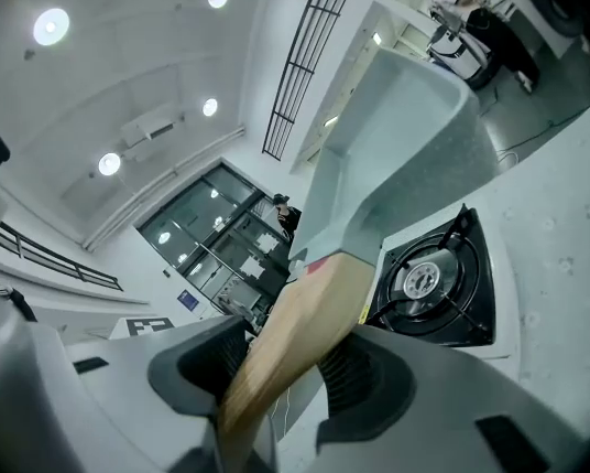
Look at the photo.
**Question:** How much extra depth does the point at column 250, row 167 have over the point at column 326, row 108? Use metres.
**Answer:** 1.32

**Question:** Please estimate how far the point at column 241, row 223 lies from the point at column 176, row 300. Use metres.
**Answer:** 2.81

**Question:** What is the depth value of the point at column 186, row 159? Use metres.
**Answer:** 4.38

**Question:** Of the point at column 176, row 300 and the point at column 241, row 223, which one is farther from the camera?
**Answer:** point at column 241, row 223

